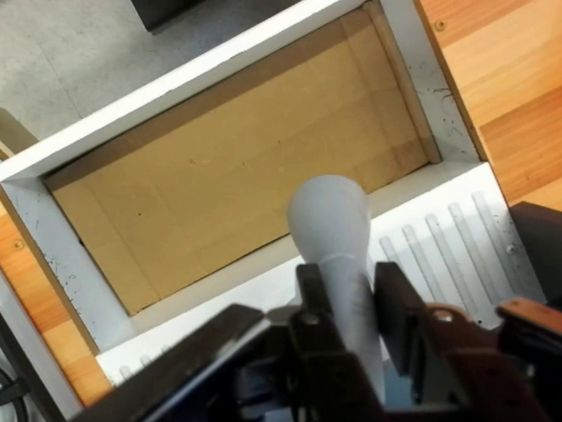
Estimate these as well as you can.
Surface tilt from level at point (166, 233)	3°
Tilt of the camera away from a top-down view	8°
